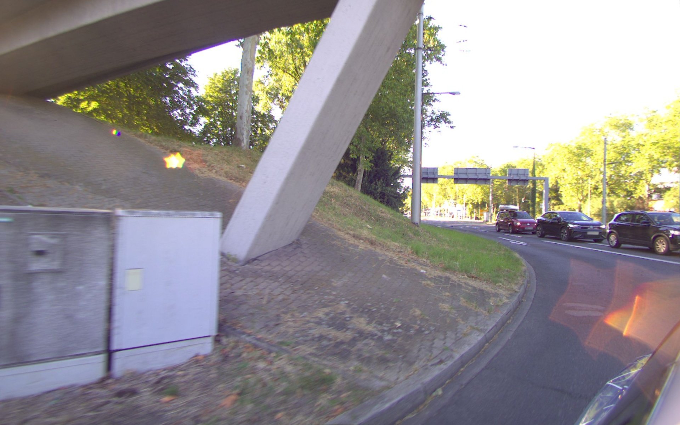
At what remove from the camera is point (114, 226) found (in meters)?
2.83

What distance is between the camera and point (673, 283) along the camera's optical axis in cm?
706

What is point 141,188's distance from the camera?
6407 millimetres

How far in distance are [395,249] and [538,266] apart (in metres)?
4.84

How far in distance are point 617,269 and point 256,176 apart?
364 inches

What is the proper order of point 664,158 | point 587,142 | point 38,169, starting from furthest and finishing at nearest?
point 587,142, point 664,158, point 38,169

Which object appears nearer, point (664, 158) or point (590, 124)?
point (664, 158)

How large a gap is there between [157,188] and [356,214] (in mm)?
5481

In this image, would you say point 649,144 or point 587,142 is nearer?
point 649,144

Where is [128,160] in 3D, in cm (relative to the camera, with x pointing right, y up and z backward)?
(-440, 98, -748)

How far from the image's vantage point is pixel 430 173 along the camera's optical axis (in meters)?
45.2

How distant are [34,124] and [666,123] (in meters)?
67.2

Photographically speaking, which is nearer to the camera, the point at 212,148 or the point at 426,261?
the point at 426,261

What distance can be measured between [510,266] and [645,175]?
7233 centimetres

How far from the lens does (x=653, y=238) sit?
13.0 m

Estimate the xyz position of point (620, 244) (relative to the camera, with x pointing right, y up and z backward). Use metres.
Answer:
(11.99, -1.44, -14.78)

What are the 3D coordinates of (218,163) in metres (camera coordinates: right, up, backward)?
(-3.01, 1.12, -9.02)

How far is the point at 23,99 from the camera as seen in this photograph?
9.57 meters

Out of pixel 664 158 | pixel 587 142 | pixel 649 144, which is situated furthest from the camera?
pixel 587 142

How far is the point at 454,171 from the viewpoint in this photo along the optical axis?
1762 inches

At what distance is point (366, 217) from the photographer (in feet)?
34.7

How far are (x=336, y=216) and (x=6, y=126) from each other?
7063 mm

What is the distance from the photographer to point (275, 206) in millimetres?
4960
